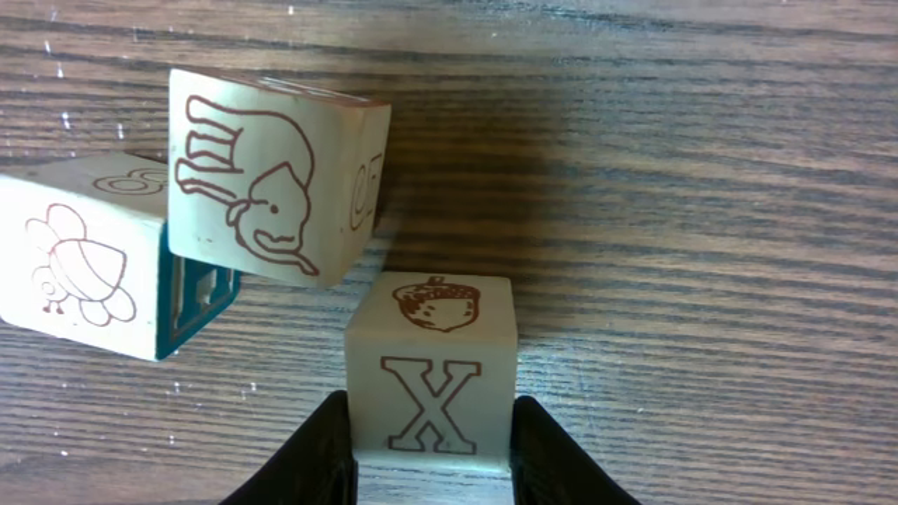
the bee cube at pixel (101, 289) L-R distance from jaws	2.4 in to the left.
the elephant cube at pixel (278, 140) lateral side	Left.
